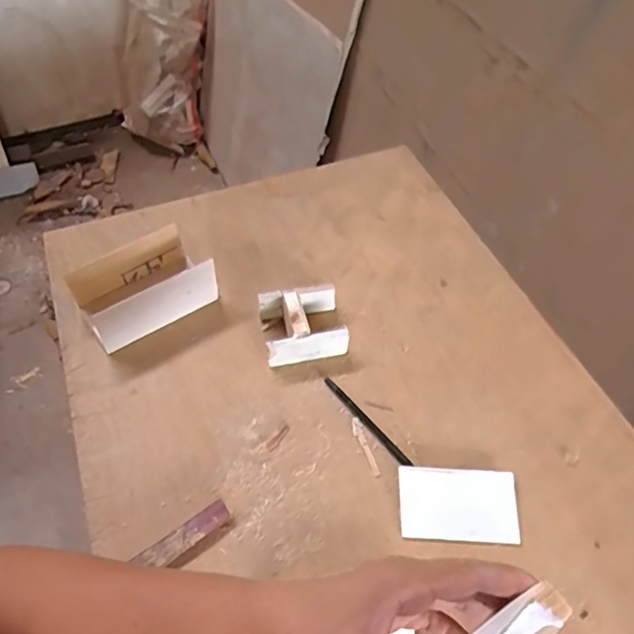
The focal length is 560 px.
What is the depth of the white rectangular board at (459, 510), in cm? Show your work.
Edges: (398, 502), (517, 508)
Real size ≈ 10.9 cm
Size in the image = √((517 − 398)² + (508 − 502)²) = 119 px
Distance = focal length × real size ÷ size in the image = 560 × 10.9 ÷ 119 = 51.3 cm
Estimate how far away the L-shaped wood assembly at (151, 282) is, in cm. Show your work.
Edges: (88, 323), (212, 260)
Real size ≈ 16.0 cm
Size in the image = √((212 − 88)² + (323 − 260)²) = 139 px
Distance = focal length × real size ÷ size in the image = 560 × 16.0 ÷ 139 = 64.5 cm
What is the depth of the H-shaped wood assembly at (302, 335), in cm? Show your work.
Edges: (266, 346), (348, 331)
Real size ≈ 9.2 cm
Size in the image = √((348 − 266)² + (346 − 331)²) = 83 px
Distance = focal length × real size ÷ size in the image = 560 × 9.2 ÷ 83 = 62.1 cm
